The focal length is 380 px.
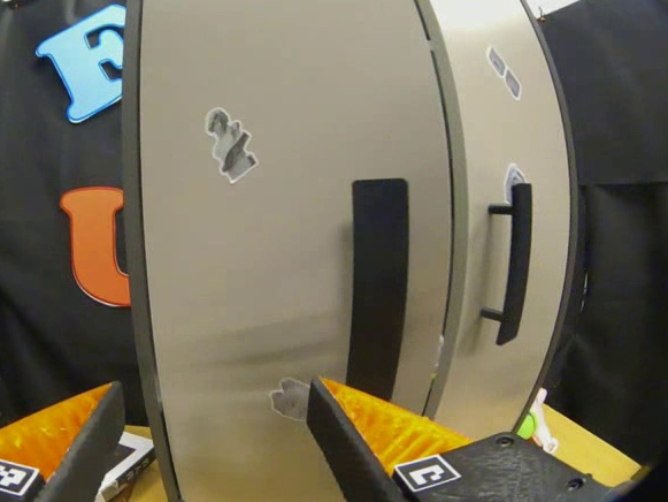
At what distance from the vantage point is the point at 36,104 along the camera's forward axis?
639 mm

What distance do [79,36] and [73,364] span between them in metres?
1.026

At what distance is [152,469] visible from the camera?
588mm

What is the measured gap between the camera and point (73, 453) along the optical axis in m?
0.072

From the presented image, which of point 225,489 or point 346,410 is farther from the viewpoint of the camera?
point 225,489

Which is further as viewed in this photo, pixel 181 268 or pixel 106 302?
pixel 106 302

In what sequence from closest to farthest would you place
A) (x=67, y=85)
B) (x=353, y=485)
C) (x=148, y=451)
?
(x=353, y=485)
(x=148, y=451)
(x=67, y=85)

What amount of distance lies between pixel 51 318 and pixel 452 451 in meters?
0.965

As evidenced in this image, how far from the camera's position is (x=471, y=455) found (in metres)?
0.085

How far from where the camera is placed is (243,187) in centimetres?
27.8

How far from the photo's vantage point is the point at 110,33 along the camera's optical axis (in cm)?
67.1

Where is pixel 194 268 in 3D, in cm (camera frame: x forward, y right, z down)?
(30.1, -11.9, 1.9)

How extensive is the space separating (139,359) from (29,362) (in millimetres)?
724

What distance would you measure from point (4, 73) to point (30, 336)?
836 millimetres

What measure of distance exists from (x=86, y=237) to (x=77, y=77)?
489 millimetres

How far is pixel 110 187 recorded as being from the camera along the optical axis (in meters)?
0.752

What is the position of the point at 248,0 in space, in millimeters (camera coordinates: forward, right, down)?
(241, -54, -242)

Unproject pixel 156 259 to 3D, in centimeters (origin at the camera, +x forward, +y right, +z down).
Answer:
(30.6, -16.0, 1.1)

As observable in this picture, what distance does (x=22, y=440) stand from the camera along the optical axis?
0.068 metres

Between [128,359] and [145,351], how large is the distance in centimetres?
59.7

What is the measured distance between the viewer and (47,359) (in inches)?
28.10

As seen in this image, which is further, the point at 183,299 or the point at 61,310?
the point at 61,310

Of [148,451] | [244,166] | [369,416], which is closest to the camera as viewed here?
[369,416]
